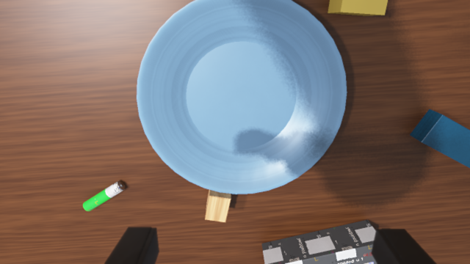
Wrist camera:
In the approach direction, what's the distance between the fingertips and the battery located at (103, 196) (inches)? around 6.2 in
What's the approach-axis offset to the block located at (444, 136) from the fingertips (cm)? around 16.2 cm
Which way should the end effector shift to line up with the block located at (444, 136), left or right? right
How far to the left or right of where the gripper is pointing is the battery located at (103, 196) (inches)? left: 5.5 in
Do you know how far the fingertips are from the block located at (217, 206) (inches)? around 6.6 in
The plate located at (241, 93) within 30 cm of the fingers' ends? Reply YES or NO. YES
